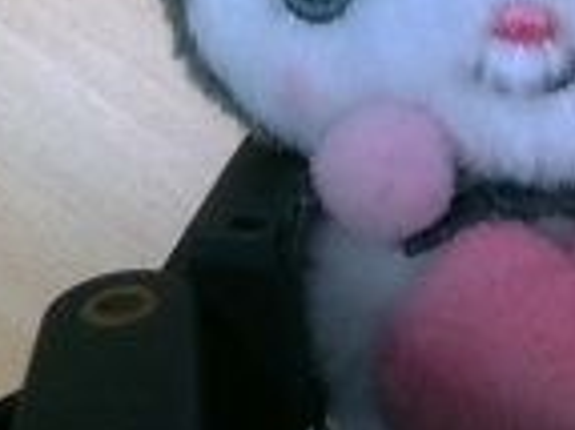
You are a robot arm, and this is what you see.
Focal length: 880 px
<question>Would the spot at <66, 170> be farther from the viewpoint than the spot at <404, 419>?</question>
<answer>yes</answer>
<question>Is the spot at <26, 263> nearer to the point the photo was taken from than the spot at <556, 154>?</question>
<answer>no</answer>
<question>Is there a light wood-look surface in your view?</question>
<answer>Yes, there is</answer>
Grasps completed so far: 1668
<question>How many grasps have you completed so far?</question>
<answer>1668 grasps</answer>
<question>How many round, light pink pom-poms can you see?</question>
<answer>One</answer>
<question>ok so the spot at <134, 30> and the small plush doll seen at <548, 90>, which one is further away from the camera in this shot</question>
<answer>spot at <134, 30></answer>
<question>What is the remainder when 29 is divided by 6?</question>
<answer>The remainder is 5.</answer>
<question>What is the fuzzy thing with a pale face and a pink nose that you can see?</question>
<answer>A plush toy</answer>
<question>What's the range from the camera to the spot at <70, 138>? Report lengths in cm. Digits only.</question>
<answer>22.2</answer>
